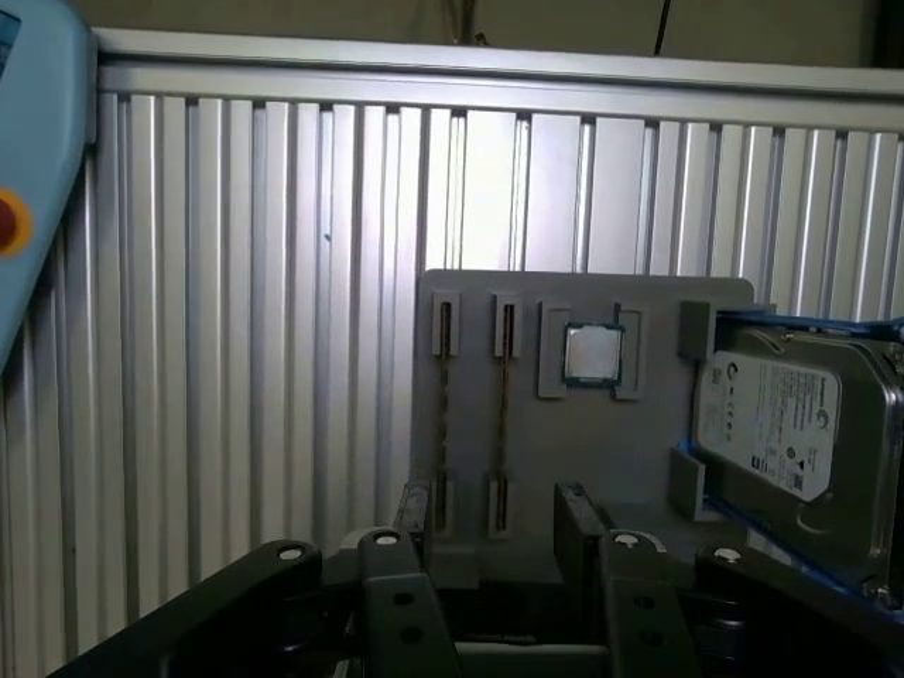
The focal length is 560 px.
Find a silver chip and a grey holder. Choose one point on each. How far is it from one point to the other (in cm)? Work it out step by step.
Silver chip: at (593, 355), depth ≈ 33.0 cm
Grey holder: at (643, 452), depth ≈ 34.8 cm
Difference in the image plane ≈ 7.1 cm
Depth difference = 34.8 - 33.0 = 1.8 cm
Straight-line distance = √(difference in the image plane² + depth difference²) = √(7.1² + 1.8²) = 7.3 cm
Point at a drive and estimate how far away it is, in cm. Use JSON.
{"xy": [791, 425], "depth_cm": 25.2}
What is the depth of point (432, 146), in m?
0.335
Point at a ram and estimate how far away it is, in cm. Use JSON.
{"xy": [504, 410], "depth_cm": 34.0}
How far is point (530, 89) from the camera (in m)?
0.332
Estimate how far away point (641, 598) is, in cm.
8.9
